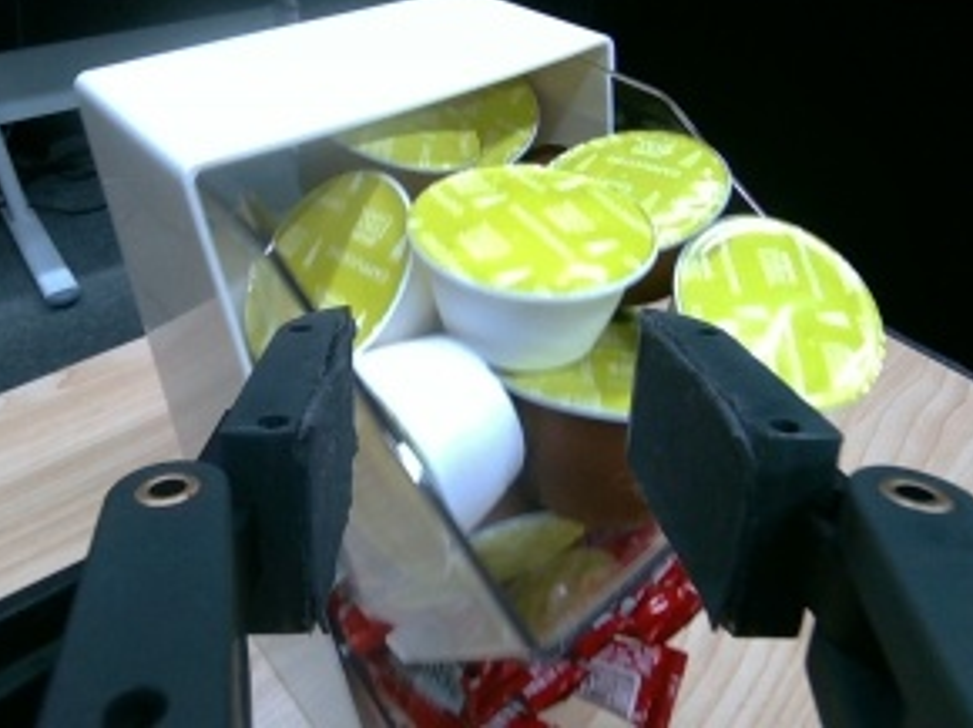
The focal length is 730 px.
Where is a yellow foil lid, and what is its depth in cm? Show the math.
Pixel: (766, 283)
Opposite edges: (699, 238), (878, 367)
Apparent size = √((878 − 699)² + (367 − 238)²) = 221 px
Physical size ≈ 5.2 cm
Distance = focal length × physical size ÷ apparent size = 730 × 5.2 ÷ 221 = 17.2 cm
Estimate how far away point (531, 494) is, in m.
0.16
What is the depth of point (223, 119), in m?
0.17
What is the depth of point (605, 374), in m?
0.16
